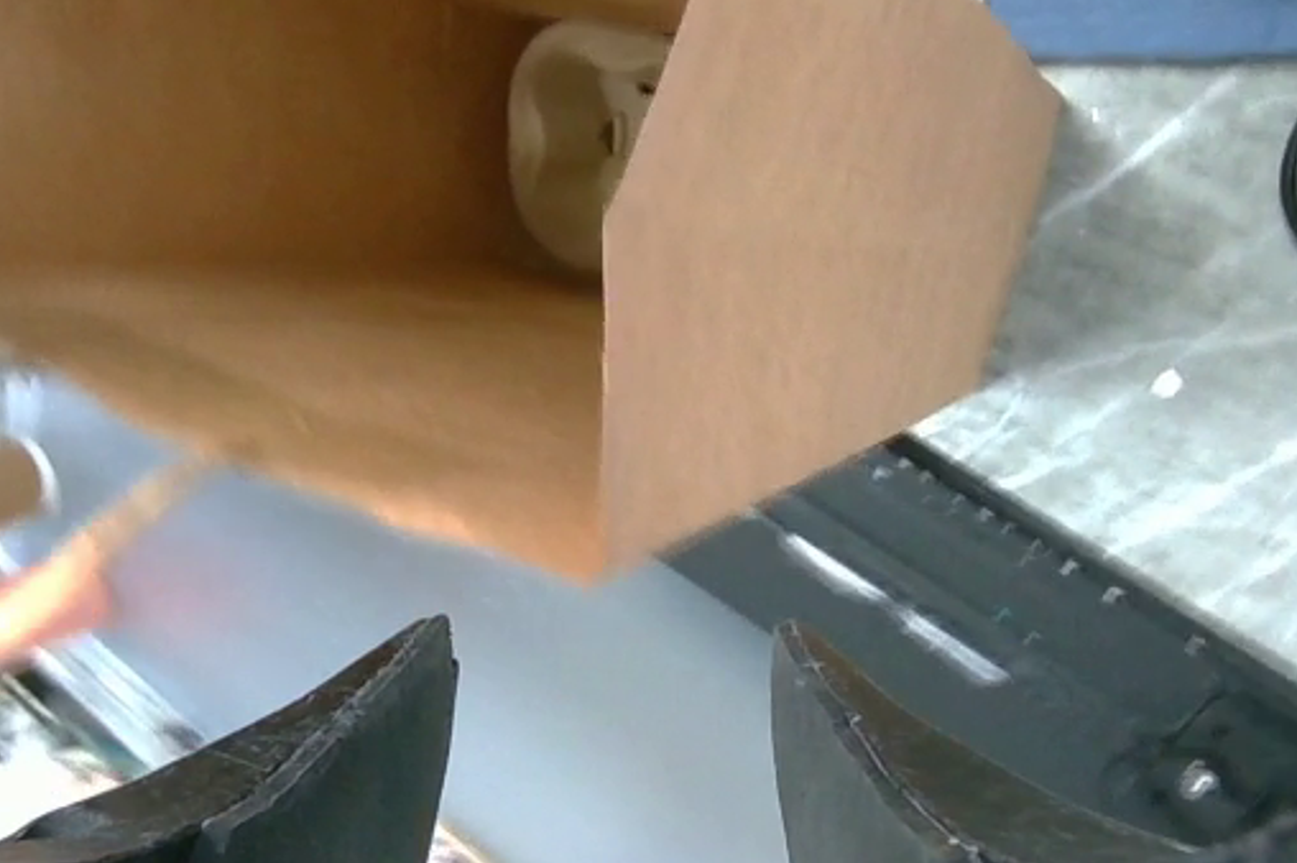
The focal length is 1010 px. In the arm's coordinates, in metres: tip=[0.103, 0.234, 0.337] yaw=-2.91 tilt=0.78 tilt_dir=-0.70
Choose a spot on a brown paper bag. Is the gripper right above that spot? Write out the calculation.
Brown paper bag: at (177, 154)
Where the gripper would land: (1039, 381)
Gap right in the picture ≈ -0.244 m
Gap up in the picture ≈ 0.087 m
Picture right, in the arm's axes = (cos(yaw), sin(yaw)) = (cos(-2.91), sin(-2.91)) = (-0.973, -0.230)
Picture up, in the arm's axes = (-sin(yaw), cos(yaw)) = (0.230, -0.973)
Move = gap right × picture right + gap up × picture up = -0.244 × (-0.973, -0.230) + 0.087 × (0.230, -0.973) = (0.257, -0.029) m
New position = tip + move = (0.103, 0.234) + (0.257, -0.029) = (0.360, 0.205) m
Length of the move = √(0.257² + (-0.029)²) = 0.259 m
Lined up (within 0.02 m)? 0.259 ≥ 0.02, so no
